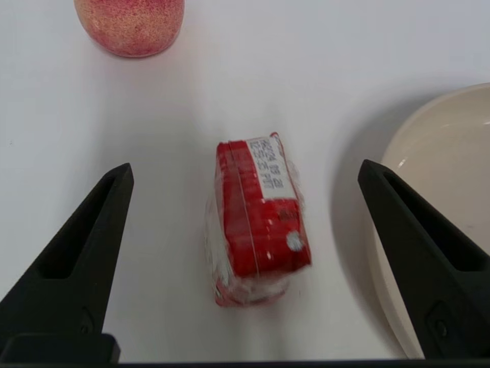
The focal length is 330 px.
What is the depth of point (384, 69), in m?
0.254
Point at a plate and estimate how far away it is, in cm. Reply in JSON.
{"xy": [466, 152], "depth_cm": 21.1}
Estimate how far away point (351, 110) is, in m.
0.236
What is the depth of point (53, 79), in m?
0.244
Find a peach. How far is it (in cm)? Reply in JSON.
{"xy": [132, 26], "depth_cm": 21.5}
